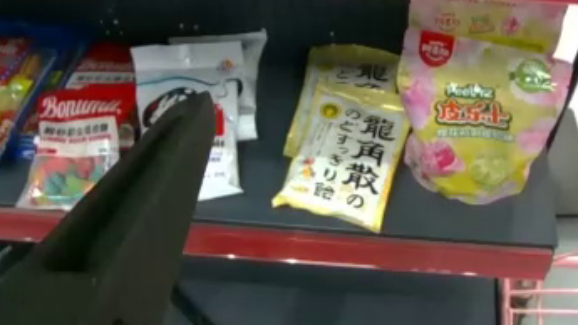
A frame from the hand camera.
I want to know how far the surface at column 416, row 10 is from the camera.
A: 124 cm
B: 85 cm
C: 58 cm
C
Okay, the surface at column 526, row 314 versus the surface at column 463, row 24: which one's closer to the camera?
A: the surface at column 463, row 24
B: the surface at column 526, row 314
A
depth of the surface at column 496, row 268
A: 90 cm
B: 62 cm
B
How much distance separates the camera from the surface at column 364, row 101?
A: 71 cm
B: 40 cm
A
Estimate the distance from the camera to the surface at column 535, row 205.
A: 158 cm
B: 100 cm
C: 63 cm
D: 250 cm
C
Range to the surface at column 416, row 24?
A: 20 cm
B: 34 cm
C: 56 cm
C
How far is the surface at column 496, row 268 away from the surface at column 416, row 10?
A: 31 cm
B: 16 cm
A
